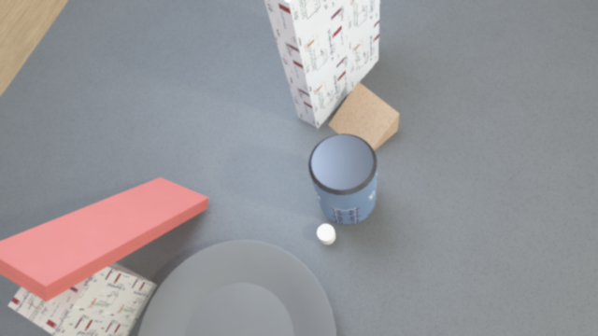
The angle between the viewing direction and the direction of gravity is 28°.
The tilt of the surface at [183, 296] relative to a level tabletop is 20°.
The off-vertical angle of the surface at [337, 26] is 0°.
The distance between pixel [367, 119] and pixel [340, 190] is 166 mm.
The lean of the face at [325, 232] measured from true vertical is 90°.
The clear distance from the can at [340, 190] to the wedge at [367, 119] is 28 mm.
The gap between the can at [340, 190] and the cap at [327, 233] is 9 mm.
